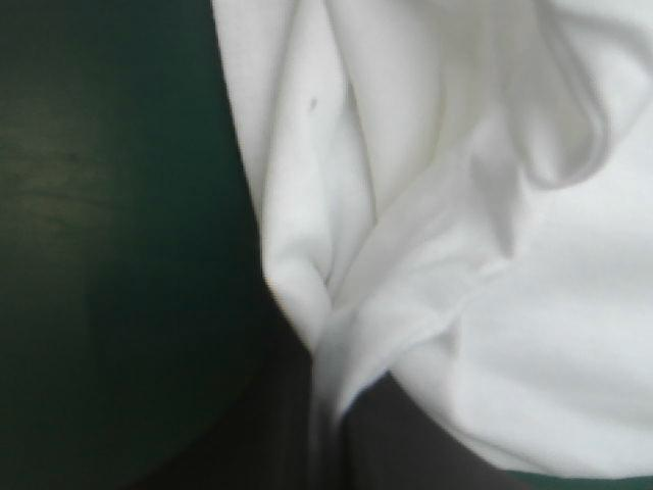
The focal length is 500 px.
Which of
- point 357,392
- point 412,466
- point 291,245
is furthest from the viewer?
point 291,245

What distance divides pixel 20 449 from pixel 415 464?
9.9 centimetres

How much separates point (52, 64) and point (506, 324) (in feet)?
0.350

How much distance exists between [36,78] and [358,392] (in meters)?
0.081

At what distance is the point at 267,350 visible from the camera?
113 millimetres

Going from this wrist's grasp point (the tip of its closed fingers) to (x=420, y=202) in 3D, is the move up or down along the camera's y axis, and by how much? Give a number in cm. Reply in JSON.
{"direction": "up", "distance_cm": 3.5}

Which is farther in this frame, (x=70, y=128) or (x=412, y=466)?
(x=70, y=128)

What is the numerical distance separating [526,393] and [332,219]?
6.2cm

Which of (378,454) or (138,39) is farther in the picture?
(138,39)

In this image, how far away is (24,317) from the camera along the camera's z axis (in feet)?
0.352

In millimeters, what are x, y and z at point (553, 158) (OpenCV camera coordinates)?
(50, -13, 110)

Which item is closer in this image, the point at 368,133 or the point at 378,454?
the point at 378,454

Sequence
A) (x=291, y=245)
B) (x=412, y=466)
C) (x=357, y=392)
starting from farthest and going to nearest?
(x=291, y=245) > (x=357, y=392) > (x=412, y=466)

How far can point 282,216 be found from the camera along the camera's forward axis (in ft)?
0.339

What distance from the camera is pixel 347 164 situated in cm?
10.8

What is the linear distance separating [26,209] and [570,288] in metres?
0.118

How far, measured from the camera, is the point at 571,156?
0.360 feet

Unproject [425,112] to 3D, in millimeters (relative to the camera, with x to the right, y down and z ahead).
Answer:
(22, -23, 108)

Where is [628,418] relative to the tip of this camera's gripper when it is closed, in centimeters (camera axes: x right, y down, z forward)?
(7.3, 1.7, 0.4)

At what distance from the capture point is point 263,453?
0.066m

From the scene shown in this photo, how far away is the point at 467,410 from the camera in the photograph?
0.116 metres

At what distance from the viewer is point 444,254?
112 millimetres

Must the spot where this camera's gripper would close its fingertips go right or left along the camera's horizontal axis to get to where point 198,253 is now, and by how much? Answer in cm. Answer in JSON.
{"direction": "left", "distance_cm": 2.8}

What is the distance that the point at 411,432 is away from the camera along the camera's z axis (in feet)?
0.235

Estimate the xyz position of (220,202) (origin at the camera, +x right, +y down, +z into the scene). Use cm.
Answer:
(-2.1, -0.4, 10.3)

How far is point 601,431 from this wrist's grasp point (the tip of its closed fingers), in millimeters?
70

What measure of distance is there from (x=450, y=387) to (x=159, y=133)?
0.083 meters
